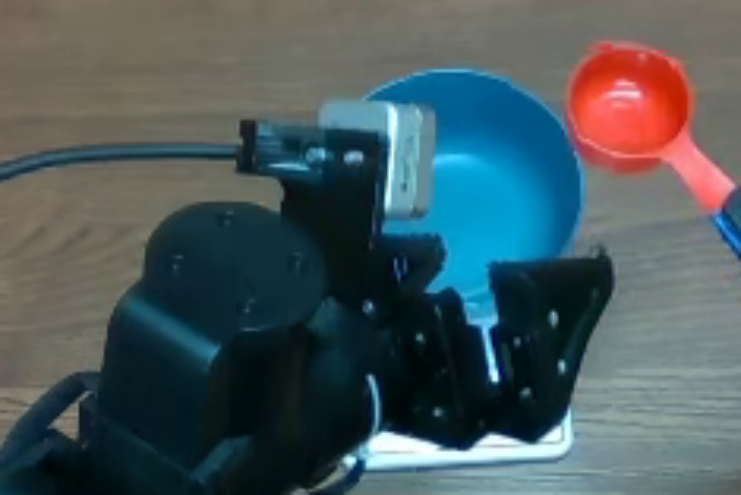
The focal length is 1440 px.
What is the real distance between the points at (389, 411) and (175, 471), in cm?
11.1
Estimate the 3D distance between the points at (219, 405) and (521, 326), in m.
0.134
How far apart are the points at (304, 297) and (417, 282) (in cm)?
21.4
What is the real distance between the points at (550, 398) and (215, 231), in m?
0.152
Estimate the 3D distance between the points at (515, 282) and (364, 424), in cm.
7.6
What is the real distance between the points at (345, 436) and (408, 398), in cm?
3.4
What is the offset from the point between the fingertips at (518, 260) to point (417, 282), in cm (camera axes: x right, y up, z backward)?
-4.3, -0.7, -2.6
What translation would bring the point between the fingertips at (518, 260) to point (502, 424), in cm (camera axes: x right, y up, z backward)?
-1.1, -7.0, 6.7
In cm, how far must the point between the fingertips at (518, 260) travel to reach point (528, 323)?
9.8
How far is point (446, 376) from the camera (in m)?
0.533
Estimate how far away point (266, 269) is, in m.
0.442
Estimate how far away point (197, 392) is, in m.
0.424
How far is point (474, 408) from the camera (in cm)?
53.8
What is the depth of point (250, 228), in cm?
45.3
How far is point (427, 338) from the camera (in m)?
0.531
